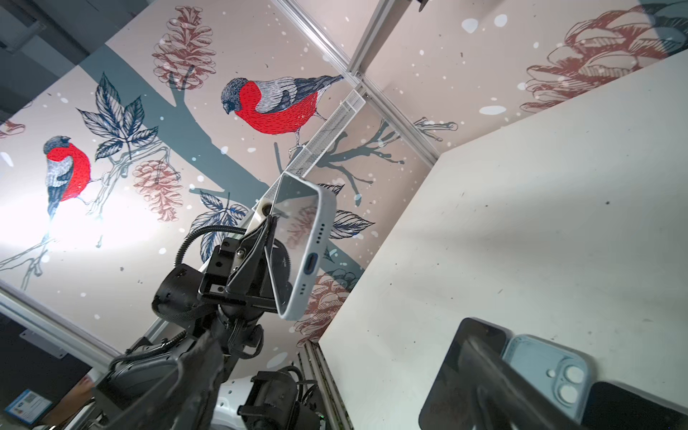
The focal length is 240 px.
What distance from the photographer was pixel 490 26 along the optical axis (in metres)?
0.503

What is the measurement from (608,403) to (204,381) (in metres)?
0.301

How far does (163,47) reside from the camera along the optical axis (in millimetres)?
689

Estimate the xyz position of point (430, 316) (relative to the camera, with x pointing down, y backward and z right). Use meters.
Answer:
(0.170, -0.417, 0.150)

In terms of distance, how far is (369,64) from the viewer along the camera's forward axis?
78.3cm

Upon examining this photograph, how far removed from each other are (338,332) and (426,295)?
0.932ft

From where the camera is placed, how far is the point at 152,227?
65.8 centimetres

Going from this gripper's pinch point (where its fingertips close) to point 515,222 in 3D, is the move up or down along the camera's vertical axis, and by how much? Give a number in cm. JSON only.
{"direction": "up", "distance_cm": 3.3}

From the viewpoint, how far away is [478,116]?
66.9 centimetres

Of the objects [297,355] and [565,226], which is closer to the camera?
[565,226]

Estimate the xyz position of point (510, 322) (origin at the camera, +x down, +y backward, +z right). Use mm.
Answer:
(131, -303, 210)

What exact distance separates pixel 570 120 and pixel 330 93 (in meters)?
0.634

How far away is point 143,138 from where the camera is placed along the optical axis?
664 mm

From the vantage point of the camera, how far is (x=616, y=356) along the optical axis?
0.213 metres

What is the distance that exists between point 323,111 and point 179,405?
0.827m

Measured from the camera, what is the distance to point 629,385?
0.198m

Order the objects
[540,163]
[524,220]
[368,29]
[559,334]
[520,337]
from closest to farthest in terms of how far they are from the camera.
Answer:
[559,334] → [520,337] → [524,220] → [540,163] → [368,29]

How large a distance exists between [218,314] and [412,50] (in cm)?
72.3

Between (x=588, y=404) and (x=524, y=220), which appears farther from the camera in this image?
(x=524, y=220)

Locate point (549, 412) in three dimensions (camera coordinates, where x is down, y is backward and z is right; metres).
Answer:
(0.048, -0.062, 0.053)

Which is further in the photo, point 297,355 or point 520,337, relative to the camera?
point 297,355

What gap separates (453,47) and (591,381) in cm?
63.1

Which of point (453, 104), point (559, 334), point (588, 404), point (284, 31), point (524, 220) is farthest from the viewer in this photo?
point (284, 31)

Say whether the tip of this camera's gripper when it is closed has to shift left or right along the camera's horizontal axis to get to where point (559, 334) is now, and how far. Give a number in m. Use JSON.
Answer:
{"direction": "right", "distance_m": 0.230}

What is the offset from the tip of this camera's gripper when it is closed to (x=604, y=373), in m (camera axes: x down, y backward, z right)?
(0.083, -0.118, 0.231)

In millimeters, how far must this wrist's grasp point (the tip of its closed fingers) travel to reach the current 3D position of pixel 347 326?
567

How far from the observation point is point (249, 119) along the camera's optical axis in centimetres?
74.5
